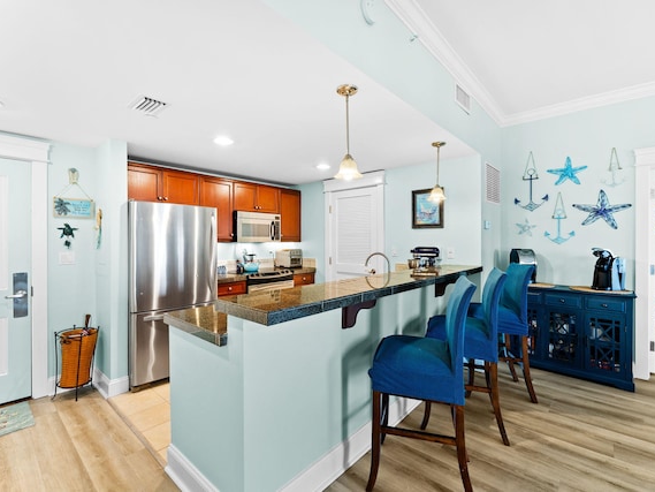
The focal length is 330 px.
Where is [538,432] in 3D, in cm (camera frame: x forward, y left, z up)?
(232, -151, -133)

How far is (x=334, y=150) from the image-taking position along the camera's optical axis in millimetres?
3312

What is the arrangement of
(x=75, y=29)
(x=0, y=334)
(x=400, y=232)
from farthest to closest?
(x=400, y=232)
(x=0, y=334)
(x=75, y=29)

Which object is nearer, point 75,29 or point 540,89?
point 75,29

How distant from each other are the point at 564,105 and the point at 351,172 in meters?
3.00

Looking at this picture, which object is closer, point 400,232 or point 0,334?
point 0,334

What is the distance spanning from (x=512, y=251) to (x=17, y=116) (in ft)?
15.2

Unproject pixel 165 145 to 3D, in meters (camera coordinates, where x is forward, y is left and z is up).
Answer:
(3.14, 1.56, 0.96)

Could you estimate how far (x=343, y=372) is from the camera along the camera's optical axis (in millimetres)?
1985

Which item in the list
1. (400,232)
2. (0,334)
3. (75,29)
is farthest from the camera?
(400,232)

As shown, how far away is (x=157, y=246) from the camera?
3.14 m

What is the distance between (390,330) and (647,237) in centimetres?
283

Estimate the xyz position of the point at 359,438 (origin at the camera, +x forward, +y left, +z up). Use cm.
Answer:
(209, -21, -123)

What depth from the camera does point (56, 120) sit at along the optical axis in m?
2.51

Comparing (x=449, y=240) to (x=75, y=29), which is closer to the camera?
(x=75, y=29)

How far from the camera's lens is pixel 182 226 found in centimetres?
330

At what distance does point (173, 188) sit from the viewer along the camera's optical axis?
3.78 metres

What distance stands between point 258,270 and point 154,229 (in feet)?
5.91

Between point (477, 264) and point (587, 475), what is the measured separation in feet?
6.29

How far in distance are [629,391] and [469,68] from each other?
323 cm

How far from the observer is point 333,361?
1902mm

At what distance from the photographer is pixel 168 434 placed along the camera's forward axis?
234 centimetres

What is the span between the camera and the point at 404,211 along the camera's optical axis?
4022 millimetres
